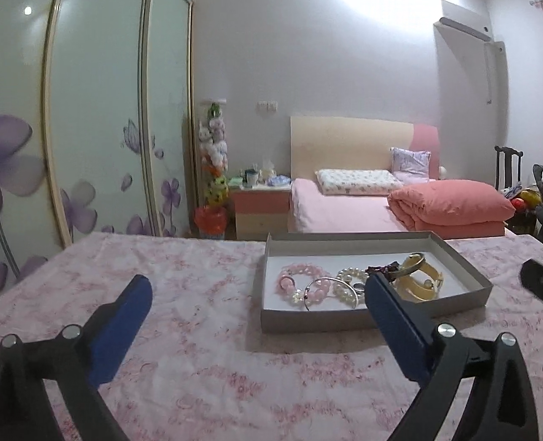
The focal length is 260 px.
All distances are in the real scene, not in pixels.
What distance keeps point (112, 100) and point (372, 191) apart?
5.880 feet

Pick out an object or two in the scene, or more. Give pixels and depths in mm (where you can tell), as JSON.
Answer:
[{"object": "pink bead bracelet", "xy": [294, 272]}, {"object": "pearl bracelet", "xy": [348, 273]}, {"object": "silver bangle", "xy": [323, 289]}, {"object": "shallow grey box", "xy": [352, 316], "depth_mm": 263}, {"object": "sliding wardrobe", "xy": [49, 121], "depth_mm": 587}, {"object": "cloth-covered table", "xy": [197, 372], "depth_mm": 216}]

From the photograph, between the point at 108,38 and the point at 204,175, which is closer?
the point at 108,38

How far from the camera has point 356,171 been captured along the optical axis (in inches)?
82.79

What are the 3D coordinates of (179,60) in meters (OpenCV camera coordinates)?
(-0.750, -1.319, 1.748)

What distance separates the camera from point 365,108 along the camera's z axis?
209.0 cm

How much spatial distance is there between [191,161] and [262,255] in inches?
79.44

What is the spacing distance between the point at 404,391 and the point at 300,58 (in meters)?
2.388

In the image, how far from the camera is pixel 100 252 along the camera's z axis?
43.3 centimetres

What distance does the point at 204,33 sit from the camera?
187.7 centimetres

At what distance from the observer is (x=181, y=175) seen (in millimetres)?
2012

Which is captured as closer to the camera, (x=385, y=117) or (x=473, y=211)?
(x=473, y=211)

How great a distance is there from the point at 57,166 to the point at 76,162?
124 mm

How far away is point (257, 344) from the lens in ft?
0.848

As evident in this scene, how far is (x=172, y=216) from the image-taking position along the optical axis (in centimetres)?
186.6

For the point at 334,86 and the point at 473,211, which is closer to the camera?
the point at 473,211

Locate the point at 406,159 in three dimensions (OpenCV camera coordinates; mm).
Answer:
(1216, -525, 2052)

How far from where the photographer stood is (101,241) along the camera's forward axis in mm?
479
